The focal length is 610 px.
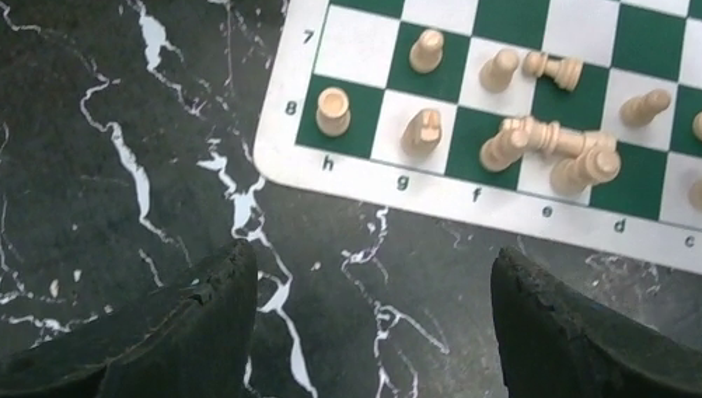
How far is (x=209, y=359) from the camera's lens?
11.1 cm

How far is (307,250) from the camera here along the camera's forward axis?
0.29 meters

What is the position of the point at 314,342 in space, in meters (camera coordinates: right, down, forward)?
(-0.017, 0.067, 0.288)

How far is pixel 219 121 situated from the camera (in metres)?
0.30

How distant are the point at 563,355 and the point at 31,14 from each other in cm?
30.7

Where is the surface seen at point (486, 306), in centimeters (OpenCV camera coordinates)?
(6.6, 5.2, 29.1)

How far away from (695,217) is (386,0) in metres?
0.19

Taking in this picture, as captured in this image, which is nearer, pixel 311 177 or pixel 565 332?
pixel 565 332

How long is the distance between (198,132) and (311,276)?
8.9 centimetres

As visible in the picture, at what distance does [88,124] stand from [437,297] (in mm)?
188

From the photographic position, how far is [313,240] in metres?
0.29

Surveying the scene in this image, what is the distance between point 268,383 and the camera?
0.29 metres

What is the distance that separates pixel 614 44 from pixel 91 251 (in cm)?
27.9

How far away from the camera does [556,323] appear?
3.65 inches

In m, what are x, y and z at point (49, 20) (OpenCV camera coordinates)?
(-0.148, -0.088, 0.302)

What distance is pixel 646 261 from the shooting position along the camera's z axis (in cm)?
29.4

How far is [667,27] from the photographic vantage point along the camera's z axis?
306 millimetres

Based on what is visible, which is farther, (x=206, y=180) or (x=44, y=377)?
(x=206, y=180)

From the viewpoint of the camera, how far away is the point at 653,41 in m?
0.30

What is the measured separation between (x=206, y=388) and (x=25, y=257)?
221mm

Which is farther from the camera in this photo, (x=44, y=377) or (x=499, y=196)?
(x=499, y=196)
